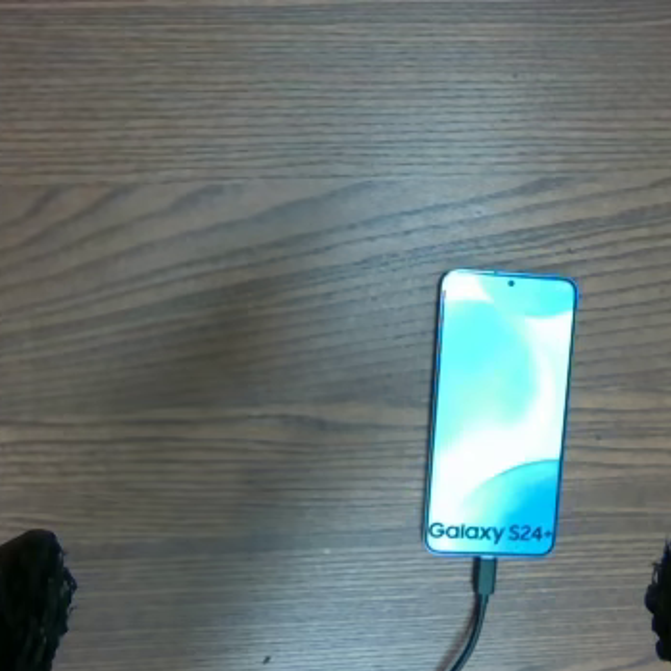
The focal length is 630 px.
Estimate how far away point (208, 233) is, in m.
0.33
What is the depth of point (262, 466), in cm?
34.5
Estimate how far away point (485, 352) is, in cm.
34.1
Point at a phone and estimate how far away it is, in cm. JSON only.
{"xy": [506, 329], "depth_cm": 34.0}
